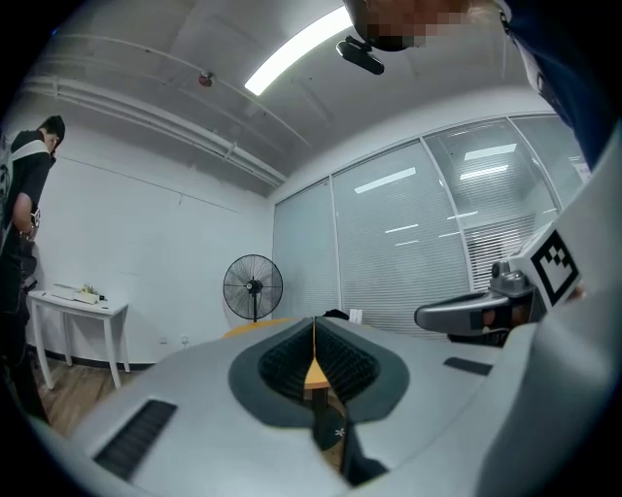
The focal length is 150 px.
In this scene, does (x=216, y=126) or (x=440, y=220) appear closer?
(x=440, y=220)

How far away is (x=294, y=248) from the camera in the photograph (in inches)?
72.60

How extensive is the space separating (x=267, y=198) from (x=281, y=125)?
130.3 centimetres

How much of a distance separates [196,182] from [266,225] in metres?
1.222

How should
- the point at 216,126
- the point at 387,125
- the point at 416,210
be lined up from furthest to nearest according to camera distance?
the point at 216,126 > the point at 387,125 > the point at 416,210

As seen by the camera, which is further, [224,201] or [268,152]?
[268,152]

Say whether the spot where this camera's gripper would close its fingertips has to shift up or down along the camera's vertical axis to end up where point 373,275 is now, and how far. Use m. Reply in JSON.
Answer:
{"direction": "down", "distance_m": 0.173}

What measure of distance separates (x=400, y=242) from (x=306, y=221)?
3.598 ft

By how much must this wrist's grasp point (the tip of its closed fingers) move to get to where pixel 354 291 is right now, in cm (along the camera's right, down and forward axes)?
(37.4, 33.6, 115.6)

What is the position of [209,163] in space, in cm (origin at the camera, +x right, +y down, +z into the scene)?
(-154.6, -129.1, 177.3)

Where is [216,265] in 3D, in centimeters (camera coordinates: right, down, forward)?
(-122.1, 21.6, 168.2)

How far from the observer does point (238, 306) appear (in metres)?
1.513

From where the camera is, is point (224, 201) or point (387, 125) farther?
point (224, 201)

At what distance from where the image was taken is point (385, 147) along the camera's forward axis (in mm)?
1253

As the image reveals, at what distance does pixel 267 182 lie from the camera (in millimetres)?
2233

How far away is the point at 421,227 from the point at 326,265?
0.943m

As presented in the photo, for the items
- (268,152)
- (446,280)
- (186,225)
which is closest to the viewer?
(446,280)

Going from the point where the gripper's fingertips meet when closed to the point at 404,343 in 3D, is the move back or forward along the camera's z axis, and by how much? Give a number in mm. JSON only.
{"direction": "back", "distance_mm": 44}

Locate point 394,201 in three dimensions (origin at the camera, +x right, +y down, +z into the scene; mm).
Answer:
(730, -421, 1172)

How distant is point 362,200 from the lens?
1373 mm

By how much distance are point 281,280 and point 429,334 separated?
154.8cm

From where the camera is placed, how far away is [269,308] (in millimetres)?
1634

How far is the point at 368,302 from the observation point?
1.165 metres

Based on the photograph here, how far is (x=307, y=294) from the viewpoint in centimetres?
158.4

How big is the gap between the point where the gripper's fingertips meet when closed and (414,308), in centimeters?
117.6

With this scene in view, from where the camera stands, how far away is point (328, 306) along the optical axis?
55.14 inches

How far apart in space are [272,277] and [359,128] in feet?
7.196
